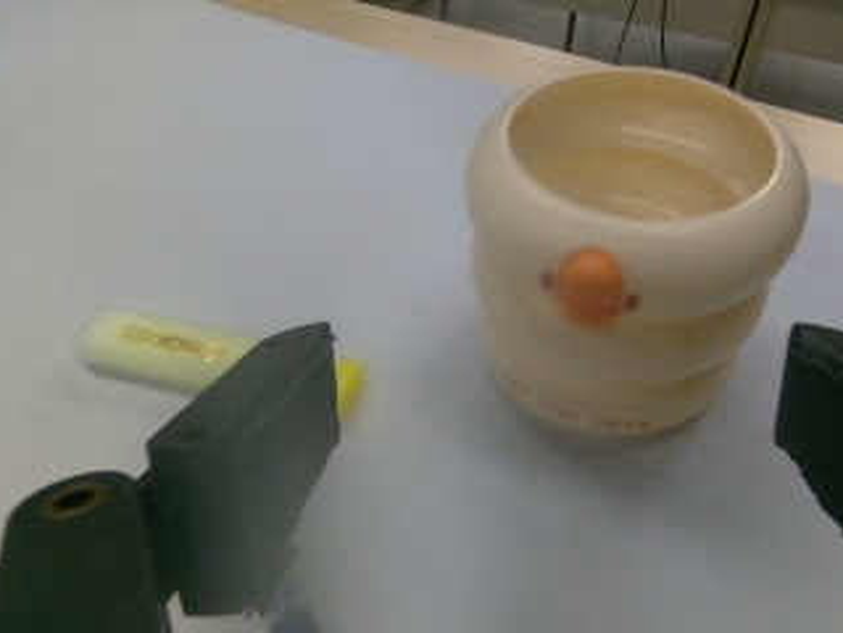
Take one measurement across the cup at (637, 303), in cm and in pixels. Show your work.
Actual size ≈ 12.3 cm
Opposite edges: (637, 69), (637, 433)
Apparent size = 433 − 69 = 364 px
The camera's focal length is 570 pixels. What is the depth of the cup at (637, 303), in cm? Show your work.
Distance from the camera = focal length × actual size ÷ apparent size = 570 × 12.3 ÷ 364 = 19.3 cm
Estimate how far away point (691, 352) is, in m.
0.169
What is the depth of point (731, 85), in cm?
139.4
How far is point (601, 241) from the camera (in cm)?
14.3
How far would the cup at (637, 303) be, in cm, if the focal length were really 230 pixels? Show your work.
Distance from the camera = focal length × actual size ÷ apparent size = 230 × 12.3 ÷ 364 = 7.8 cm
